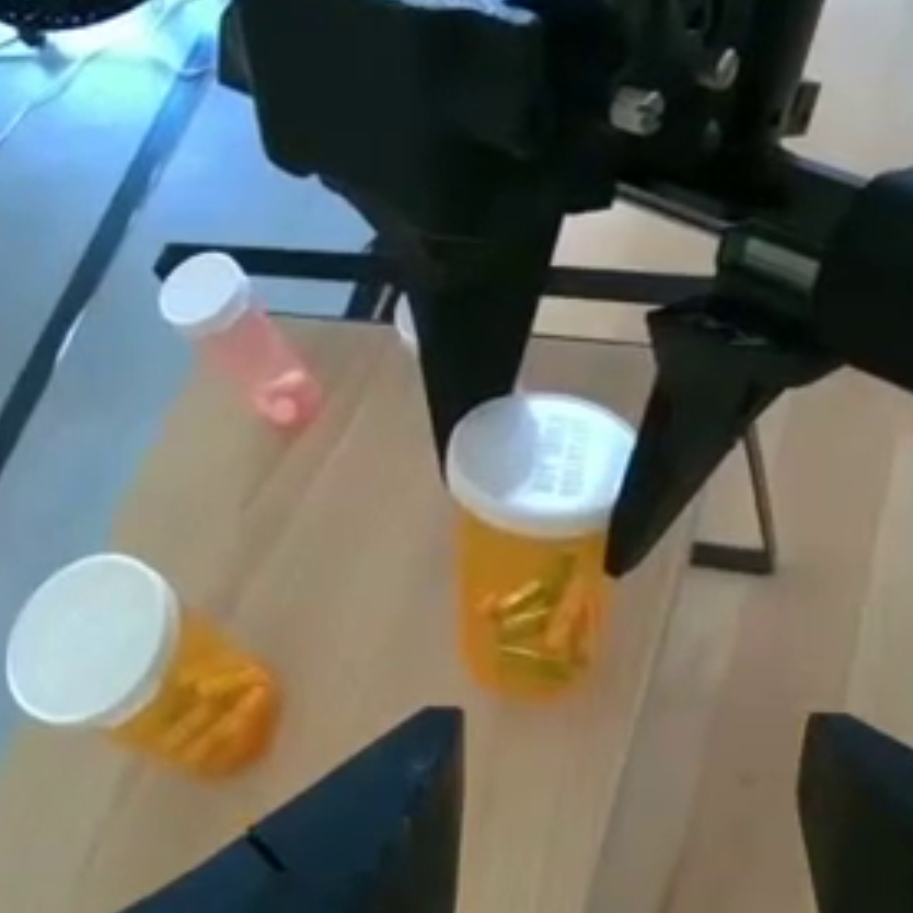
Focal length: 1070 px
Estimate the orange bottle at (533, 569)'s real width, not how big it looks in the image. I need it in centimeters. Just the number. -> 3.7
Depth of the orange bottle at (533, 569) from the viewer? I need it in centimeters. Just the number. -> 26.2
